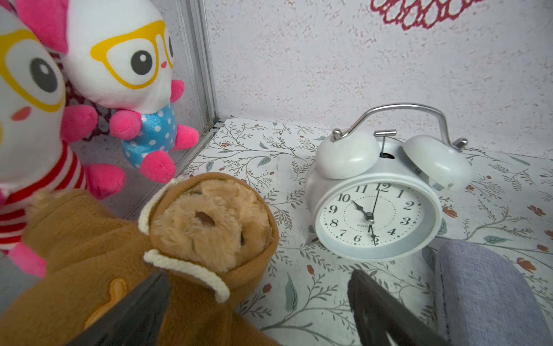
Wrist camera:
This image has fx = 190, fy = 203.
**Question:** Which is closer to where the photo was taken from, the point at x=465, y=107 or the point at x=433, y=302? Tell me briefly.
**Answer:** Looks like the point at x=433, y=302.

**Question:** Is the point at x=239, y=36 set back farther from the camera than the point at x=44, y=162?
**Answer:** yes

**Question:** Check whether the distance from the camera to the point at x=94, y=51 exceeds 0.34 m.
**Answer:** no

